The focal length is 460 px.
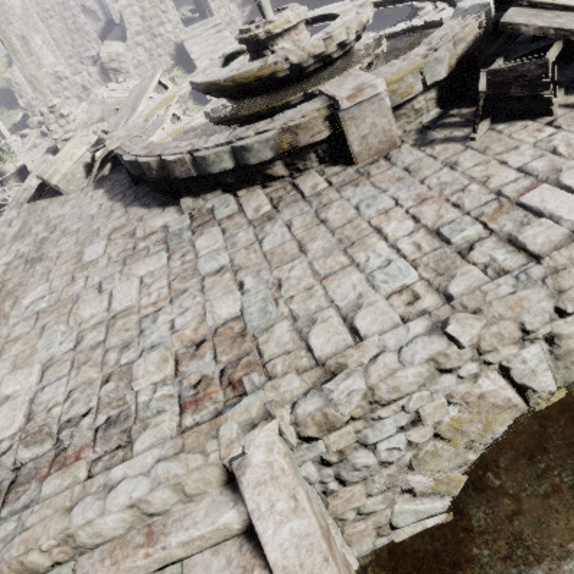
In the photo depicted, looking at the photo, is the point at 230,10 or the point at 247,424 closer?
the point at 247,424

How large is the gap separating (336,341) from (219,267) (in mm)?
1742

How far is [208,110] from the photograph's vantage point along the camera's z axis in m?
7.48

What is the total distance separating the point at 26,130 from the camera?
78.0 feet

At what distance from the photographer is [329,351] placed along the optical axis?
3.21 m

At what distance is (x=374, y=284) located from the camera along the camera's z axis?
3.58 metres

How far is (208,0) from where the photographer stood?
23.2 meters

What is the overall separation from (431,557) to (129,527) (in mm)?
2141

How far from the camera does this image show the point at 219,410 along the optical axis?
322cm

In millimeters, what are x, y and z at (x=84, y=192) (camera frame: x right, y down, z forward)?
(-3730, -1757, 8159)

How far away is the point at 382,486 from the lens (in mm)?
3383

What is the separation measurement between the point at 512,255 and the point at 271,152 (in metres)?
2.80

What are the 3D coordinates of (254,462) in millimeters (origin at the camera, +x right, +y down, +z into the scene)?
(-190, 965, 2758)

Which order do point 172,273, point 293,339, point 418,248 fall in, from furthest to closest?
point 172,273 > point 418,248 > point 293,339

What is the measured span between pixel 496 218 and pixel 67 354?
3.96 m

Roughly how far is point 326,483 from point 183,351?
1.45 m

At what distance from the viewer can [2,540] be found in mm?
2935

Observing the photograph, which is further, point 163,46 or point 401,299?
point 163,46

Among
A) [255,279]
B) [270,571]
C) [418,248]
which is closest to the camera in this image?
[270,571]

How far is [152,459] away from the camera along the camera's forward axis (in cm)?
298

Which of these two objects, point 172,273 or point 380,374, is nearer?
point 380,374

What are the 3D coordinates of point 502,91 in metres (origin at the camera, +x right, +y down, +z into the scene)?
(2.18, -2.00, 4.56)

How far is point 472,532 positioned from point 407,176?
9.84ft
